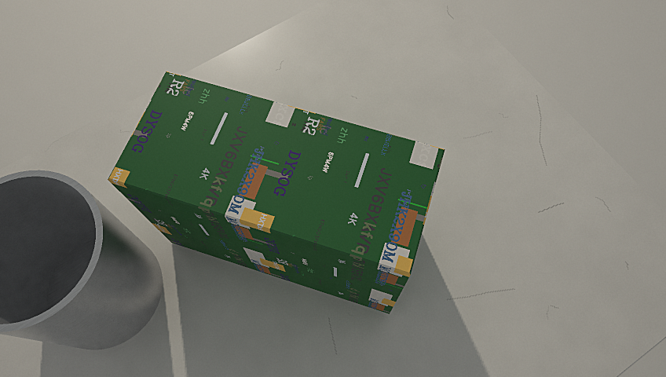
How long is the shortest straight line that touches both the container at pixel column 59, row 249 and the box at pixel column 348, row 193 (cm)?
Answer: 1.2cm.
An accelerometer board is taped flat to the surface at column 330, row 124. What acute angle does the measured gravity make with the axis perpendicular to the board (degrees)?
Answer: 0°.
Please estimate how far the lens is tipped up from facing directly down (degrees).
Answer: 23°.
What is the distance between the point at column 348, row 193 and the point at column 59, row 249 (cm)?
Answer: 21.5cm.
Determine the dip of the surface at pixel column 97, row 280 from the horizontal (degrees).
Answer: 89°.
